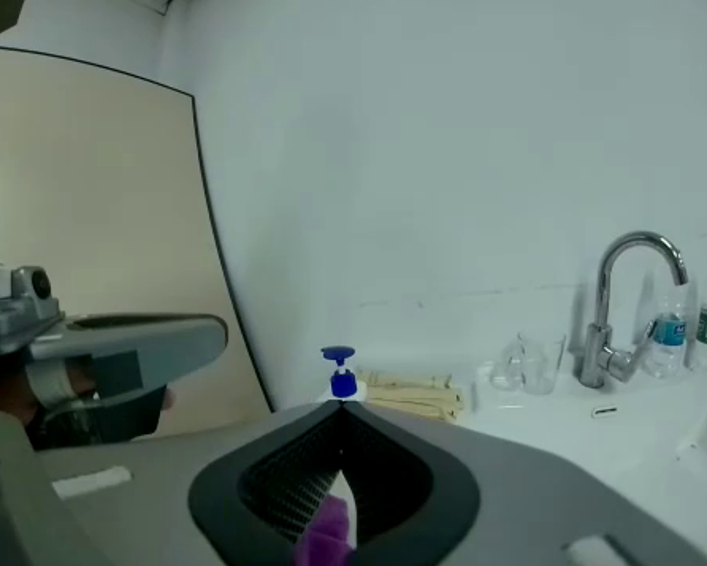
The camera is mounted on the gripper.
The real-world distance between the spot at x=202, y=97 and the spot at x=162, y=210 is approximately 48 cm.
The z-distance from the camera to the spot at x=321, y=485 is 8 cm.
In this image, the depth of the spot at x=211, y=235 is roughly 66 cm.
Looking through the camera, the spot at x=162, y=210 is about 54 cm away.
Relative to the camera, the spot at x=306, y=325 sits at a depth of 59 cm.
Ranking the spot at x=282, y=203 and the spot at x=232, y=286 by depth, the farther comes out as the spot at x=232, y=286.
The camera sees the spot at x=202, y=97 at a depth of 65 cm.
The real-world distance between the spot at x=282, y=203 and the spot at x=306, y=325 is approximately 31 cm.
